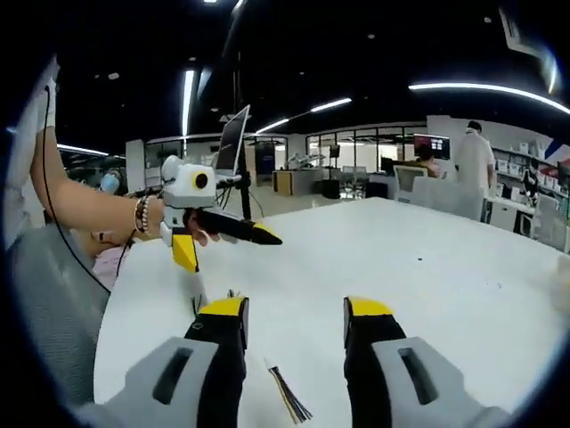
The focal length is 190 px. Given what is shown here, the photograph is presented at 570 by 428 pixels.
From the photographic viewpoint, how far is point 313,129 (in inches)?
198.56

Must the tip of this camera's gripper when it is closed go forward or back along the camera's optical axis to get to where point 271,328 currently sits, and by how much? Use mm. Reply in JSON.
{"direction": "forward", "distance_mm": 74}

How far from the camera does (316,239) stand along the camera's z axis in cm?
47.3

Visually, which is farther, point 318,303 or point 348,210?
point 348,210

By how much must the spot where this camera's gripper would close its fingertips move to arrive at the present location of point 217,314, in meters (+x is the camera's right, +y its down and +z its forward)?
(-0.051, -0.004, -0.043)

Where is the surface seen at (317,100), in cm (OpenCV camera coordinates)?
(64.3, -295.8, 409.6)

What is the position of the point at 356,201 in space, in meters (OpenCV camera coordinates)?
(0.329, -0.077, 0.920)

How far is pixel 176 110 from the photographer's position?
3.488 meters

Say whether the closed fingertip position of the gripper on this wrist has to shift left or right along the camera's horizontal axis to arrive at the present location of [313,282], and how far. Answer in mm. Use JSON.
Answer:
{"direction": "right", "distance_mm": 23}

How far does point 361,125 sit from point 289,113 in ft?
6.993

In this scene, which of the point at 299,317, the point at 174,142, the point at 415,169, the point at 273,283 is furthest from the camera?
the point at 174,142

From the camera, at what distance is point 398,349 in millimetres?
48

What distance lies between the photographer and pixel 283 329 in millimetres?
201

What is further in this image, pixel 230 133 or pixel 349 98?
pixel 349 98

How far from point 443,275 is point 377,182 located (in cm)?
421.9

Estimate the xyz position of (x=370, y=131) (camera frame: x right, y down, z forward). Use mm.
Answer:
(2278, -2500, 4778)

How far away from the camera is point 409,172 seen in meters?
1.691

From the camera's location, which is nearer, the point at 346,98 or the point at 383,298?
the point at 383,298

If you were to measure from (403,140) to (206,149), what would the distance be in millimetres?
5857

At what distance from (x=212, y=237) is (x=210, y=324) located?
0.710 ft

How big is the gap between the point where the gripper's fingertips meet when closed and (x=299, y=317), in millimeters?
120

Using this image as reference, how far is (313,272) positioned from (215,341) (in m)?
0.277

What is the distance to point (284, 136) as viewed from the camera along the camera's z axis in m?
5.115

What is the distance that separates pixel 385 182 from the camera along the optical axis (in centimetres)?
385.0

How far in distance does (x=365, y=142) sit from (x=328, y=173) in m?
1.533

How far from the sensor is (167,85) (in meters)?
2.287

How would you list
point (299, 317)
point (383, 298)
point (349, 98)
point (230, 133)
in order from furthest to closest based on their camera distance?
point (349, 98) > point (230, 133) > point (383, 298) > point (299, 317)
